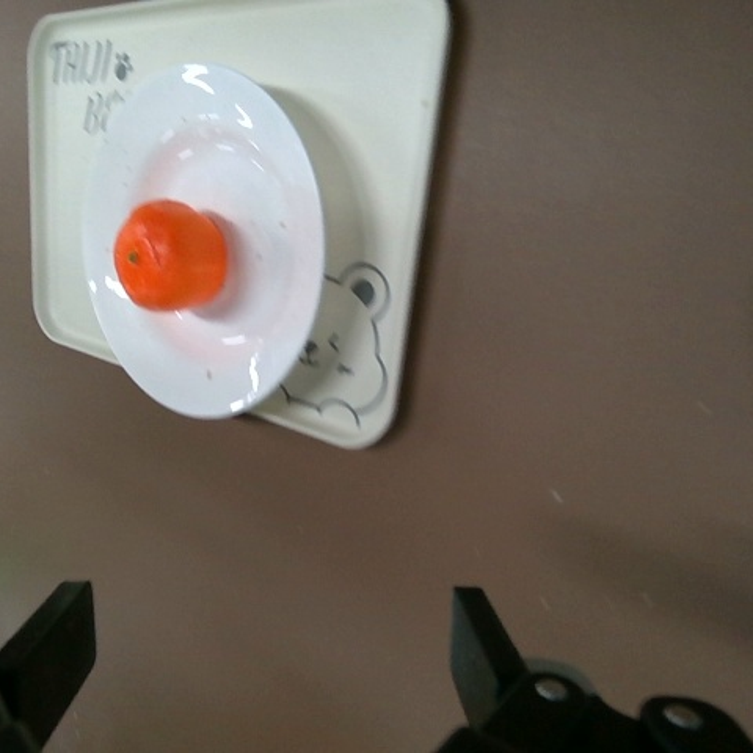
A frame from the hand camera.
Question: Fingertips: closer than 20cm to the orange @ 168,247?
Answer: nope

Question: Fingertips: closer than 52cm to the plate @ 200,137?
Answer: yep

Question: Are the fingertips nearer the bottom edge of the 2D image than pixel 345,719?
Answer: nope

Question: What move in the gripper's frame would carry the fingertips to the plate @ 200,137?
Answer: left 6.6cm, up 19.3cm, forward 27.1cm

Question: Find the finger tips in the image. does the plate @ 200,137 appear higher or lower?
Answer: higher

